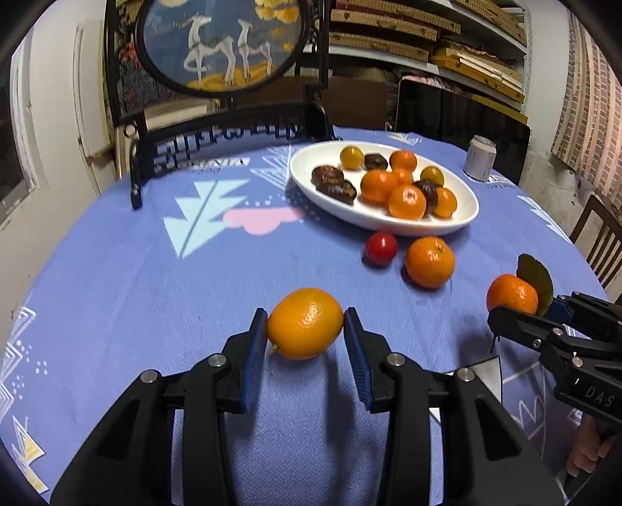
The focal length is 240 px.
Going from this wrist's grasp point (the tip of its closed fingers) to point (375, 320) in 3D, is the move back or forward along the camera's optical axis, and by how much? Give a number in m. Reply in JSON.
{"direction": "forward", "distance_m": 0.036}

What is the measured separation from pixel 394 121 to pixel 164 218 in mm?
1161

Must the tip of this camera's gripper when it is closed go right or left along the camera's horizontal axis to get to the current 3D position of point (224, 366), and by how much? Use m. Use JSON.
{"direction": "left", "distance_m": 0.029}

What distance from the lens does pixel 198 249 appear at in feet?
0.705

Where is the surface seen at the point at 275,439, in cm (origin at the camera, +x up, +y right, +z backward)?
(-10.4, -1.8, -10.3)

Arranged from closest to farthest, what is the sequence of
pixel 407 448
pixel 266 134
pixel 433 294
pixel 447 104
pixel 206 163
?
1. pixel 407 448
2. pixel 433 294
3. pixel 206 163
4. pixel 266 134
5. pixel 447 104

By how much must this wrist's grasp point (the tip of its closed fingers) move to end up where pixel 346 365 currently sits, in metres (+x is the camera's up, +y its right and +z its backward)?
(-0.037, 0.025, -0.010)

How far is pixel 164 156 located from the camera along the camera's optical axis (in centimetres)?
32.7

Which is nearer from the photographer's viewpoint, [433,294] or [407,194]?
[433,294]

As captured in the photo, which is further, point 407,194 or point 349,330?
point 407,194

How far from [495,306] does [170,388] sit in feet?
0.567

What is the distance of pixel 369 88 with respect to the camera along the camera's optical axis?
0.919m

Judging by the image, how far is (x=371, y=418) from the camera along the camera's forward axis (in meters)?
0.113

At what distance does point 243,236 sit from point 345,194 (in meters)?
0.115

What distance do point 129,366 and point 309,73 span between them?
49.19 inches

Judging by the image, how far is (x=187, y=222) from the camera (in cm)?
24.7

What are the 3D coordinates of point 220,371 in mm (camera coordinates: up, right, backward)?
(-41, -30, -72)

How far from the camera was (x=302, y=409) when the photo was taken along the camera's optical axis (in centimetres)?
11.8

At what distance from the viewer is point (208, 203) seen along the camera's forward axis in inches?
10.90

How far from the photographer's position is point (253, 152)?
1.363 feet

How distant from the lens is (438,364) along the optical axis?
137 mm

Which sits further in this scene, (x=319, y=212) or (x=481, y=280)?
(x=319, y=212)

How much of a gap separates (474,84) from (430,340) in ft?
4.828

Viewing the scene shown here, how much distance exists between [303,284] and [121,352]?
0.158 meters

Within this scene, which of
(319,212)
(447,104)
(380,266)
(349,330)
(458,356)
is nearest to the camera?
(349,330)

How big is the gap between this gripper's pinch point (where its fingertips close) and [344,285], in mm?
67

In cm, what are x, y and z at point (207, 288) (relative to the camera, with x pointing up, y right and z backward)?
(-2.8, -8.2, -18.1)
